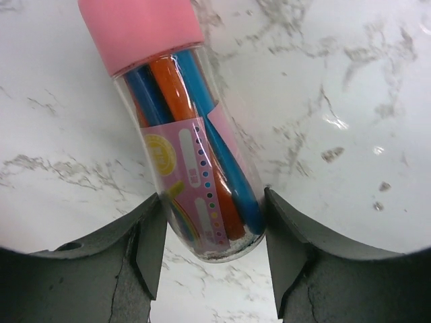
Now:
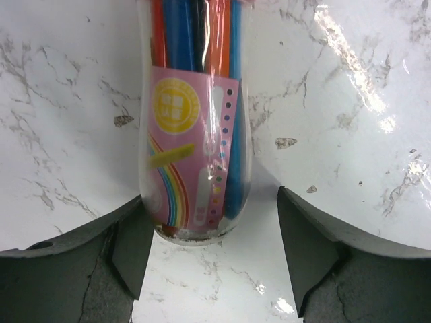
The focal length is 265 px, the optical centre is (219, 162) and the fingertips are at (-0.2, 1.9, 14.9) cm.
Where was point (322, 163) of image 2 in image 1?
[382, 158]
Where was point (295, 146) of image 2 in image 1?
[345, 153]
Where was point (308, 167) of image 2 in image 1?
[368, 167]
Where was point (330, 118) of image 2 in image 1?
[368, 114]
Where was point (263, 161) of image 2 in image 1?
[319, 178]
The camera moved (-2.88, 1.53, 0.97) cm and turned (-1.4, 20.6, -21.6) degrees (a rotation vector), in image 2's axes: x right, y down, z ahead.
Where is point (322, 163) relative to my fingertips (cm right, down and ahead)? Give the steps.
Match in image 1: (382, 158)
Lens distortion: small
With the camera's turn undone = (382, 158) rotated by (1.4, -20.6, 21.6) degrees = (265, 189)
Parallax in x = 265 - 322 = -57 px
Pixels from centre = 265 - 219 = 46 px
Depth = (focal length * move right - pixels from centre * move ahead) / parallax = (265 * (-2.88) - 46 * 0.97) / (-57) = (-763.2 - 44.62) / (-57) = -807.82 / (-57) = 14.2 cm
Right of the camera = (x - centre x) * depth / focal length = (322 - 219) * 14.2 / 265 = 5.5 cm
Down from the camera = (y - centre y) * depth / focal length = (163 - 162) * 14.2 / 265 = 0.1 cm
Offset = (right, down, depth) - fingertips = (5.5, 0.1, 14.2) - (-0.2, 1.9, 14.9) = (5.7, -1.8, -0.7) cm
Between the fingers? no
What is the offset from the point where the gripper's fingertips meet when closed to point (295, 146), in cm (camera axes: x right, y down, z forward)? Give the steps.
Match in image 1: (345, 153)
Lens distortion: small
With the camera's turn undone = (345, 153) rotated by (1.4, -20.6, 21.6) degrees = (240, 174)
Parallax in x = 240 - 295 = -55 px
Pixels from centre = 240 - 219 = 21 px
Depth = (focal length * move right - pixels from centre * move ahead) / parallax = (265 * (-2.88) - 21 * 0.97) / (-55) = (-763.2 - 20.37) / (-55) = -783.57 / (-55) = 14.2 cm
Right of the camera = (x - centre x) * depth / focal length = (295 - 219) * 14.2 / 265 = 4.1 cm
Down from the camera = (y - centre y) * depth / focal length = (146 - 162) * 14.2 / 265 = -0.9 cm
Offset = (right, down, depth) - fingertips = (4.1, -0.9, 14.2) - (-0.2, 1.9, 14.9) = (4.3, -2.8, -0.7) cm
Between the fingers? no
